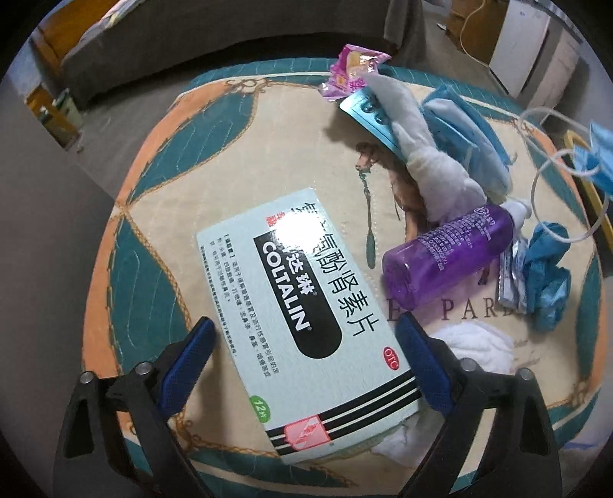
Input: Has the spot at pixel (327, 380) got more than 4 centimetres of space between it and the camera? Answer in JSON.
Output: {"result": true}
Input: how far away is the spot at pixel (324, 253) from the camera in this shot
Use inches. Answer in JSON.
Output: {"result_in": 4.2}
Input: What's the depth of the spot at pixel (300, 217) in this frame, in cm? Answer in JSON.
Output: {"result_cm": 11.6}
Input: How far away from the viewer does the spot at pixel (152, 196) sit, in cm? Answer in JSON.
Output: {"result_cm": 14.8}
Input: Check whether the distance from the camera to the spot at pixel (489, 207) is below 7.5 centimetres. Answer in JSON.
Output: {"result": false}
